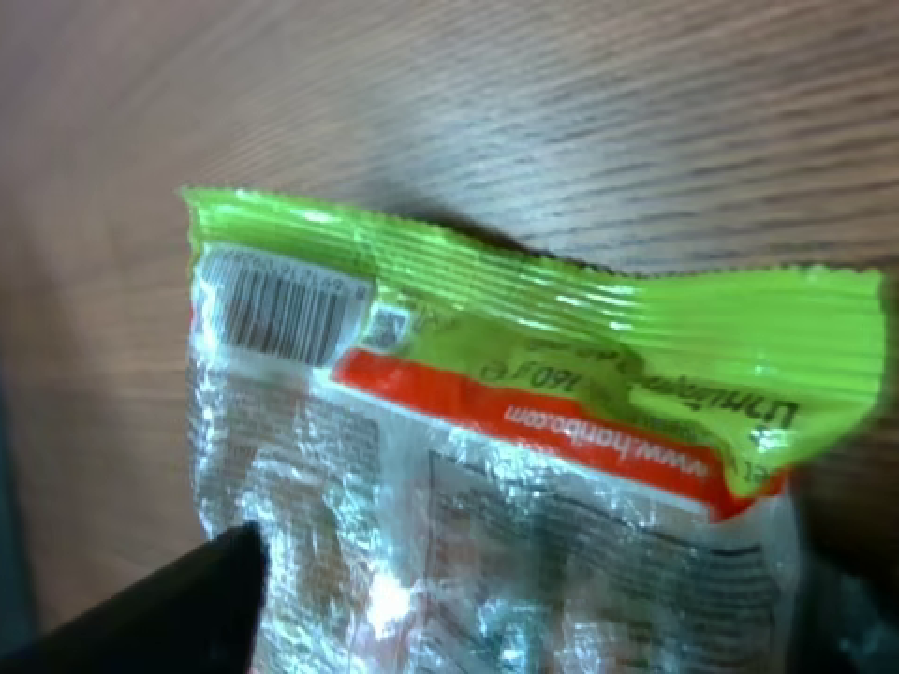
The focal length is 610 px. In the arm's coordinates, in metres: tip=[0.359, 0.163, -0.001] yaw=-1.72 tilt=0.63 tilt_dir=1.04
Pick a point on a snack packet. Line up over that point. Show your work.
Snack packet: at (502, 429)
Spot straight below the gripper: (523, 557)
Offset right in the picture ≈ -0.001 m
Offset up in the picture ≈ 0.021 m
Picture right, in the arm's axes = (cos(yaw), sin(yaw)) = (cos(-1.72), sin(-1.72)) = (-0.149, -0.989)
Picture up, in the arm's axes = (-sin(yaw), cos(yaw)) = (0.989, -0.149)
Move = offset right × picture right + offset up × picture up = -0.001 × (-0.149, -0.989) + 0.021 × (0.989, -0.149) = (0.021, -0.002) m
Goal = tip + move = (0.359, 0.163) + (0.021, -0.002) = (0.380, 0.161) m
Distance to move = √(0.021² + (-0.002)²) = 0.021 m
Lined up before moving (within 0.02 m)? 0.021 ≥ 0.02, so no
